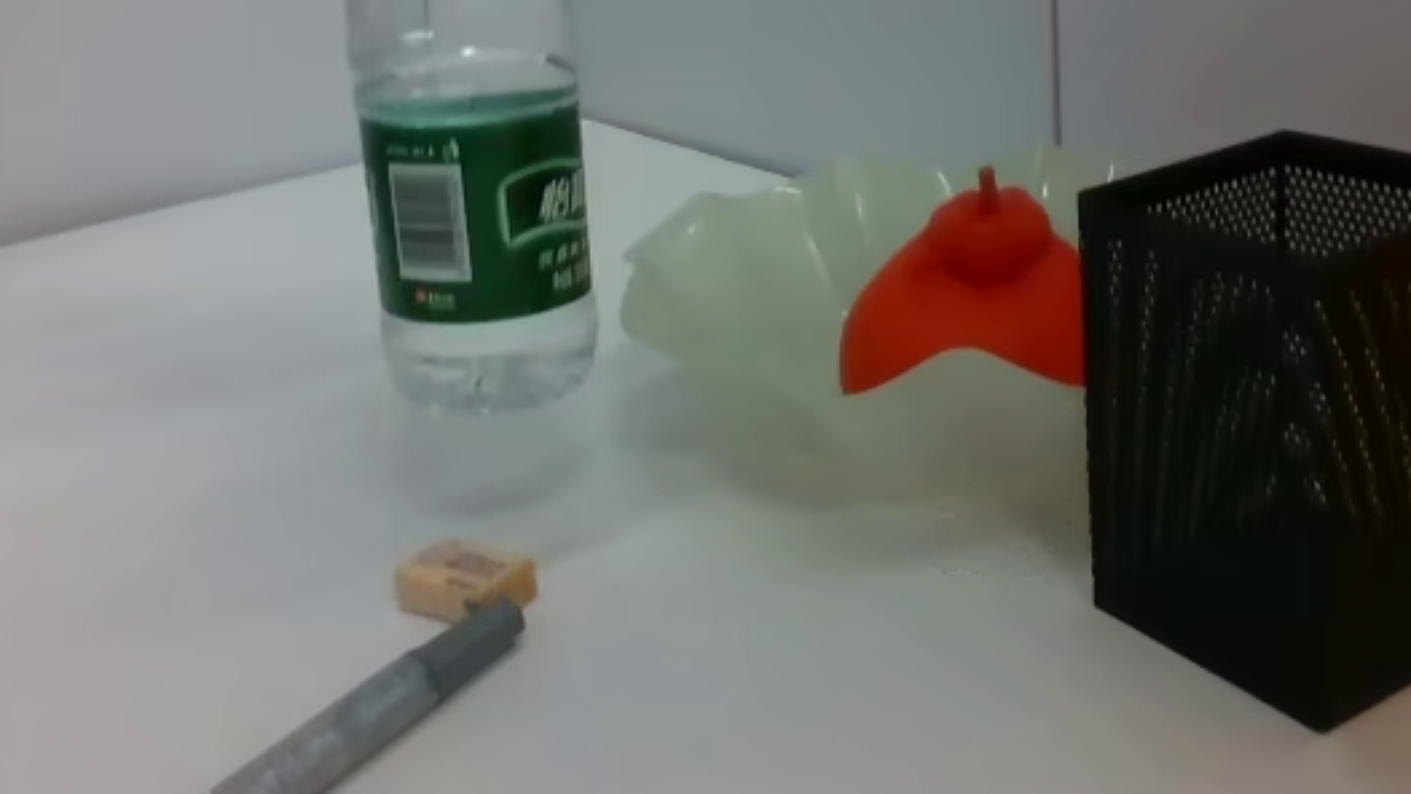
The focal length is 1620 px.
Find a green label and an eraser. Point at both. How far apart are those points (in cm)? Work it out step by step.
Green label: pixel (476, 199), depth ≈ 44.6 cm
Eraser: pixel (452, 575), depth ≈ 43.2 cm
Offset in the image plane ≈ 10.0 cm
Depth offset = 44.6 - 43.2 = 1.4 cm
Total distance = sqrt(offset in the image plane^2 + depth offset^2) = sqrt(10.0^2 + 1.4^2) = 10.1 cm
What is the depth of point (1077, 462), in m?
0.440
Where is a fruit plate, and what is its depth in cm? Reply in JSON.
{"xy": [744, 285], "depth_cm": 56.7}
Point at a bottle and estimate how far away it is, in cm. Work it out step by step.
Position in the image: (460, 20)
Edges: (356, 82), (571, 56)
Size in the image = sqrt((571 - 356)^2 + (82 - 56)^2) = 217 px
Real size ≈ 5.9 cm
Depth = focal length * real size / size in the image = 1620 * 5.9 / 217 = 44.0 cm
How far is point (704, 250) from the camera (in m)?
0.562
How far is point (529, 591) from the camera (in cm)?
43.7
